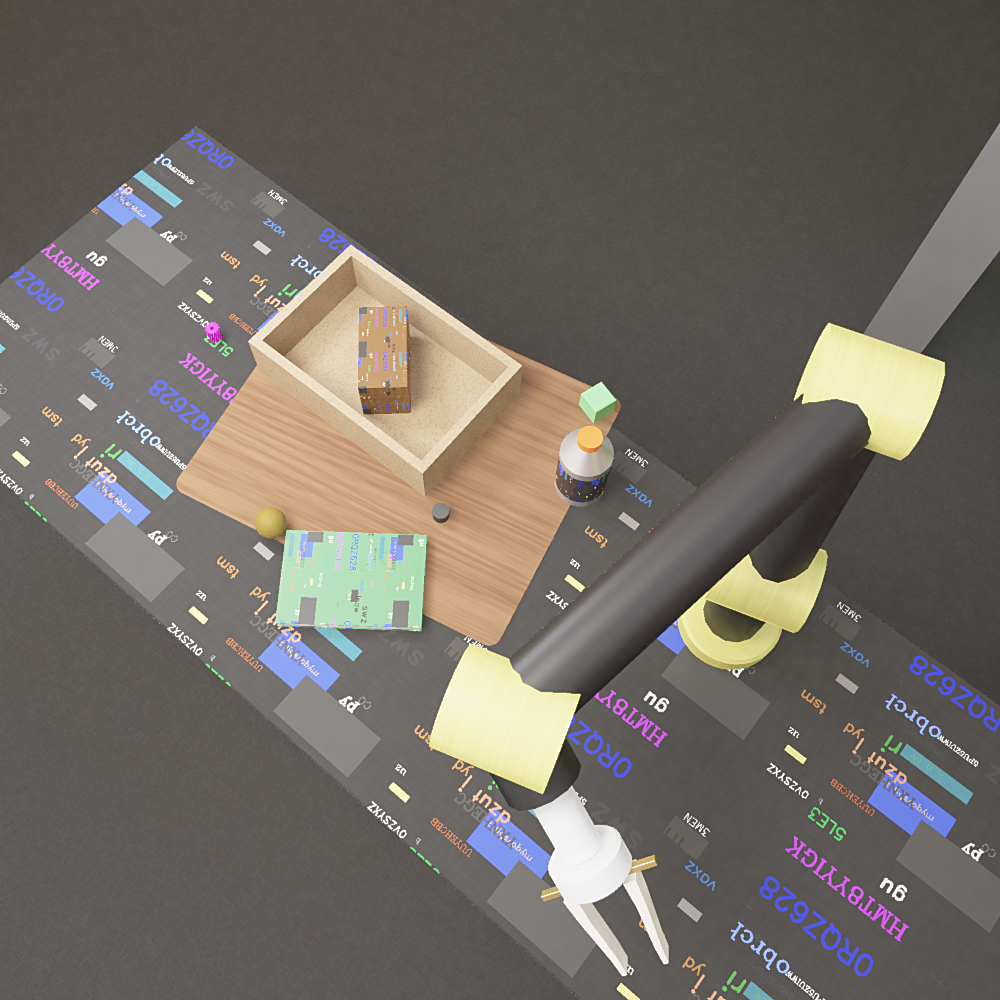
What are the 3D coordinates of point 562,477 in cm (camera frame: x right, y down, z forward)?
(7.9, -2.8, 128.1)

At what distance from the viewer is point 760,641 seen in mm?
1229

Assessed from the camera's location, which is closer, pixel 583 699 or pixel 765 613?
pixel 583 699

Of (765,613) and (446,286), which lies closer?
(765,613)

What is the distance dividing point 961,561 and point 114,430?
1779 millimetres

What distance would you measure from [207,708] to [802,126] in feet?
6.886

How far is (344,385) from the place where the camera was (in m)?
1.390

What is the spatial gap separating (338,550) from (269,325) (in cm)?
31.6

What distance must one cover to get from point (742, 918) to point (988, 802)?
12.92 inches

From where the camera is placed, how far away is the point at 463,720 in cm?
82.7

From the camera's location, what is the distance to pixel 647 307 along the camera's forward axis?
2.475 meters

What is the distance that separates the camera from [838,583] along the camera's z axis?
220.8 cm

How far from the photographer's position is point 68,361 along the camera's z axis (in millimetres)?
1400

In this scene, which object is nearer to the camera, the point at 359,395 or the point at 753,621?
the point at 753,621

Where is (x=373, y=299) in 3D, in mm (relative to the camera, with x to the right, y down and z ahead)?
(-180, -286, 1445)

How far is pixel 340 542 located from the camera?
1.287 m

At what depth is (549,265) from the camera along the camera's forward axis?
251.7 cm
